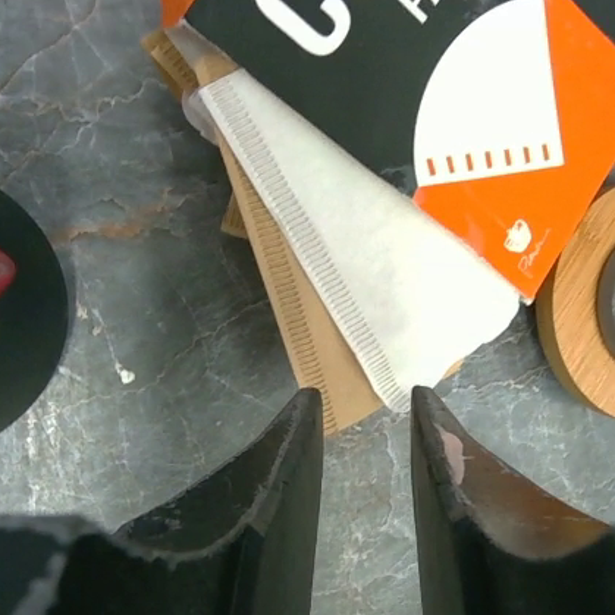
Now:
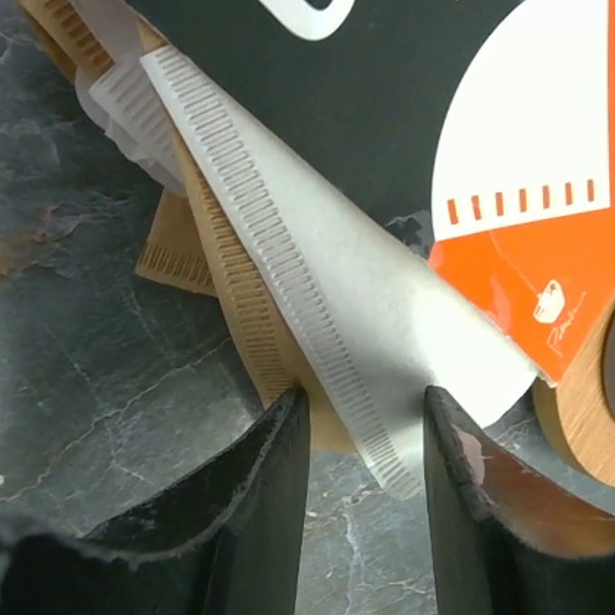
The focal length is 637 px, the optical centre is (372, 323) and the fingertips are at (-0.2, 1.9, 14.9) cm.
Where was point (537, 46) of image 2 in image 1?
[489, 51]
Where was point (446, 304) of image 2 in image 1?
[437, 238]
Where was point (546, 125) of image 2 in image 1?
[502, 106]
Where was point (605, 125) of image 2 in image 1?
[552, 104]
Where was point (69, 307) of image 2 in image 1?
[178, 257]
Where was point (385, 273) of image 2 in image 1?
[379, 215]
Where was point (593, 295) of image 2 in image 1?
[556, 232]
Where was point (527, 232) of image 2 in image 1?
[494, 183]
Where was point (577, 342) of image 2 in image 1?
[544, 268]
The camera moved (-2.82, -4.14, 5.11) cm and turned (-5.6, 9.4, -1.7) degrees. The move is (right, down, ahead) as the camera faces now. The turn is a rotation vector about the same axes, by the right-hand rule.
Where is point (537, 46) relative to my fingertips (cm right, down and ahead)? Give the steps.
Match in image 1: (489, 51)
Lens distortion: small
Without the rotation = (489, 51) rotated by (5.6, -9.4, 1.7) degrees = (395, -18)
Shift in x = 395 - 537 = -142 px
Pixels from centre = 395 - 372 = 23 px
Depth = (focal length * move right - pixels from centre * move ahead) / shift = (637 * (-2.82) - 23 * 5.11) / (-142) = (-1796.34 - 117.53) / (-142) = -1913.87 / (-142) = 13.5 cm
Right of the camera = (x - centre x) * depth / focal length = (537 - 372) * 13.5 / 637 = 3.5 cm
Down from the camera = (y - centre y) * depth / focal length = (46 - 323) * 13.5 / 637 = -5.9 cm
From the fingertips = (right, down, depth) - fingertips = (3.5, -5.9, 13.5) - (-0.2, 1.9, 14.9) = (3.7, -7.8, -1.4) cm
Between the fingers? no
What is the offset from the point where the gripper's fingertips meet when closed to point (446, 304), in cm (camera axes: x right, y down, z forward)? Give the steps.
Match in image 1: (437, 238)
Lens distortion: small
Without the rotation = (437, 238) rotated by (5.6, -9.4, 1.7) degrees = (336, 174)
Shift in y = 174 - 304 = -130 px
Pixels from centre = 174 - 323 = -149 px
Depth = (focal length * move down - pixels from centre * move ahead) / shift = (637 * (-4.14) - (-149) * 5.11) / (-130) = (-2637.18 - (-761.39)) / (-130) = -1875.79 / (-130) = 14.4 cm
Right of the camera = (x - centre x) * depth / focal length = (446 - 372) * 14.4 / 637 = 1.7 cm
Down from the camera = (y - centre y) * depth / focal length = (304 - 323) * 14.4 / 637 = -0.4 cm
From the fingertips = (right, down, depth) - fingertips = (1.7, -0.4, 14.4) - (-0.2, 1.9, 14.9) = (1.9, -2.3, -0.5) cm
Between the fingers? maybe
